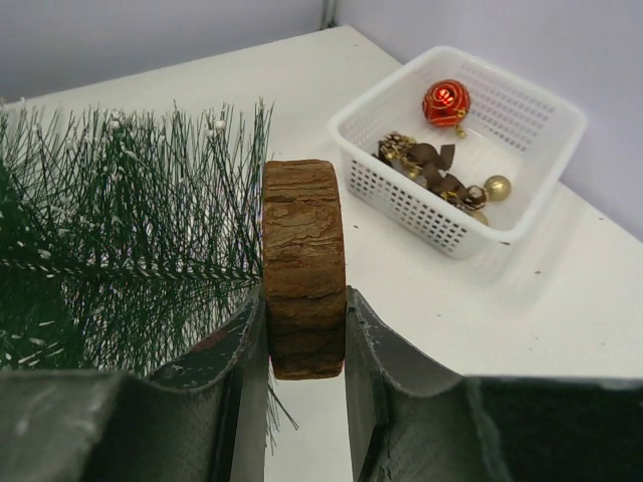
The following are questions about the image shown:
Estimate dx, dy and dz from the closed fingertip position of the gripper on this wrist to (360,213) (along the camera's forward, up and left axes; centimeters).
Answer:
(39.6, 6.3, -5.7)

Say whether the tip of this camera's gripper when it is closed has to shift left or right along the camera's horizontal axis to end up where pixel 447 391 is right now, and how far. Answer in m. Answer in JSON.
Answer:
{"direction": "right", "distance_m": 0.016}

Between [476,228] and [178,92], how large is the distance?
0.518m

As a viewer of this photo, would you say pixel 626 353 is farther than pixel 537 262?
No

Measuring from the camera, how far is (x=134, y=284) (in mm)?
161

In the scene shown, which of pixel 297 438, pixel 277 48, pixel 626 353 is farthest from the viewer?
pixel 277 48

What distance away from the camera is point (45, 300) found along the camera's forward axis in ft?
0.523

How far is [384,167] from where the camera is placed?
1.495 ft

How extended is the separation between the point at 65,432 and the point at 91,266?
147 mm

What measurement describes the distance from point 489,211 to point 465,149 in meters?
0.145

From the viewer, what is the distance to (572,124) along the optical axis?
1.903ft

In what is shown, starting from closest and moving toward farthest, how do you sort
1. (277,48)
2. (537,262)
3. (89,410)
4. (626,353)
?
(89,410), (626,353), (537,262), (277,48)

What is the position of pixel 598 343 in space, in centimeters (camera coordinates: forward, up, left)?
(47.4, -12.1, -33.7)

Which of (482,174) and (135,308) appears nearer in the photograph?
(135,308)

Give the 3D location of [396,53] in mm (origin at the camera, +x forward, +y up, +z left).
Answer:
(813, 396, -156)

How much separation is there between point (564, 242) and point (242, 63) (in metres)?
0.620

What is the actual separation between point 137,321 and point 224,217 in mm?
57

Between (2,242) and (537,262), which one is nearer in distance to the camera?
(2,242)

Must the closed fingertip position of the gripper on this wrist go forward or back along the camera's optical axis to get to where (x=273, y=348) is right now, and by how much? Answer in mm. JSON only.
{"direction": "back", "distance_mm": 21}

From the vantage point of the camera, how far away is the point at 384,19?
2.621 feet

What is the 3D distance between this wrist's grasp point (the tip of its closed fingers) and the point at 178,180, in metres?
0.071

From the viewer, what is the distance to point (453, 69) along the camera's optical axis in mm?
658

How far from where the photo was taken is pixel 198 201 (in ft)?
0.519

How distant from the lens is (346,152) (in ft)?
1.555

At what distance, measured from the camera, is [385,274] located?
49.0cm

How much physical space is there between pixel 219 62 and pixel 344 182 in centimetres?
35.6

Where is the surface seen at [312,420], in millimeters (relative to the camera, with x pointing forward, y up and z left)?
(377, -169, 8)
